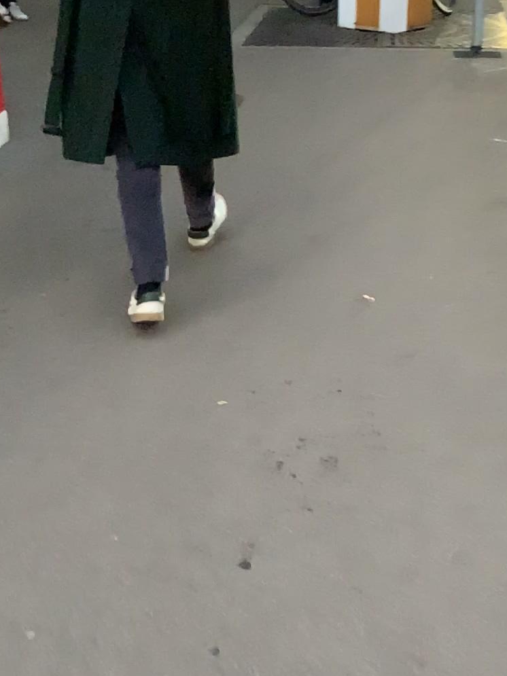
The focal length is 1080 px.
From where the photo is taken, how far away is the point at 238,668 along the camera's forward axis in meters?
1.97

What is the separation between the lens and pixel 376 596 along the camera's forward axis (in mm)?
2166

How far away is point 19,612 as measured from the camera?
2.14 meters

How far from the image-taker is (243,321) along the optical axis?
3525 mm

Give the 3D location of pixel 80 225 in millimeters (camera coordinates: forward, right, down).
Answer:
(4475, -697, -454)

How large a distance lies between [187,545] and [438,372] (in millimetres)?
1111

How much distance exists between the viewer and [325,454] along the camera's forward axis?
2711mm

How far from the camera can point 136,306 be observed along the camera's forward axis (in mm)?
3365

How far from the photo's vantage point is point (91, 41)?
329 centimetres

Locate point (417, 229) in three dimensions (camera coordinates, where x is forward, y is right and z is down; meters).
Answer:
(4.39, 0.66, -0.43)

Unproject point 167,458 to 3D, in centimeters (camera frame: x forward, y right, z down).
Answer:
(271, -22, 30)

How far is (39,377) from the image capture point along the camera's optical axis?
317cm

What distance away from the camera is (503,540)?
7.69 feet
